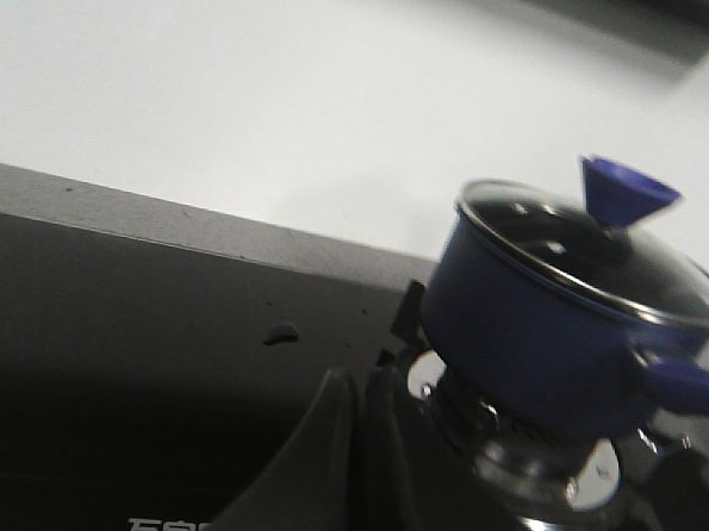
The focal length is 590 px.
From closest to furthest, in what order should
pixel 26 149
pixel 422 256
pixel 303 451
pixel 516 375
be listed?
pixel 303 451, pixel 516 375, pixel 26 149, pixel 422 256

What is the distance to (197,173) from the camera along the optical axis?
1.864 ft

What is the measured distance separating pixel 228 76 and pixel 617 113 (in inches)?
15.08

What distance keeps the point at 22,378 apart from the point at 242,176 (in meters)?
0.297

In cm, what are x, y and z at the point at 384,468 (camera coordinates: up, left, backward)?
(-2.9, -0.4, -8.5)

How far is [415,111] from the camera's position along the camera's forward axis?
559mm

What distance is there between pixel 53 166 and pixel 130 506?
0.380 meters

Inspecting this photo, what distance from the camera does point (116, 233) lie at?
48.6cm

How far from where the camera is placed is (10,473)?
27.7 cm

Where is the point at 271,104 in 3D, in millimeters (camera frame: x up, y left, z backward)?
(150, 77, -541)

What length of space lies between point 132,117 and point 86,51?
0.064 meters

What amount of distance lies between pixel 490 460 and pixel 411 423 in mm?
286

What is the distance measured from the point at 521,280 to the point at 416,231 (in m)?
0.323

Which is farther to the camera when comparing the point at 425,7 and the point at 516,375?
the point at 425,7

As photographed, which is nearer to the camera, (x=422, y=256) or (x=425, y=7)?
(x=425, y=7)

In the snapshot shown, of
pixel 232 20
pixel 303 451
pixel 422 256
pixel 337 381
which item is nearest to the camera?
pixel 303 451

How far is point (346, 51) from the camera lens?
20.64 inches

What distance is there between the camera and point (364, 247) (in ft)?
2.032

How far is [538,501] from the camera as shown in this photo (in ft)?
1.104

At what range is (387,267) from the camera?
594 mm

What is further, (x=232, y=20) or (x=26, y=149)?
(x=26, y=149)

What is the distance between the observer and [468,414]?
372 mm

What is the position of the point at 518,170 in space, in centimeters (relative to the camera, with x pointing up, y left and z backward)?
(9.8, -17.0, -60.4)
